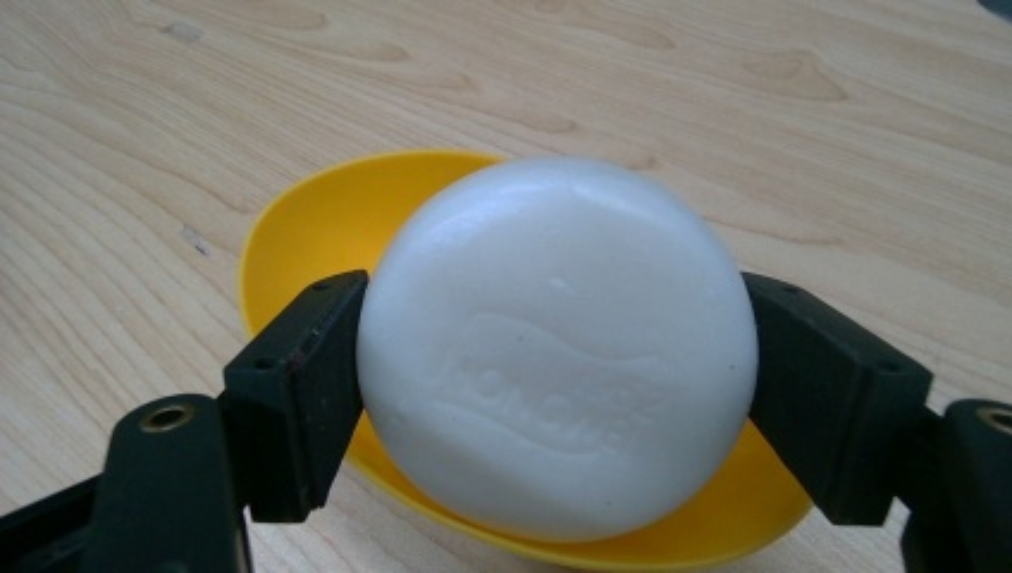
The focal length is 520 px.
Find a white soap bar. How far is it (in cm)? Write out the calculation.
Position in the image: (557, 330)
Endpoints: (359, 349), (755, 349)
Apparent size = 755 - 359 = 396 px
Real size: about 6.1 cm
Depth = focal length * real size / apparent size = 520 * 6.1 / 396 = 8.0 cm
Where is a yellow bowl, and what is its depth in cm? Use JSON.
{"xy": [325, 230], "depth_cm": 13.2}
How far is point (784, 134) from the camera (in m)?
0.187
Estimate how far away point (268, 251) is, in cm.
12.3
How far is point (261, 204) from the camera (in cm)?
19.6
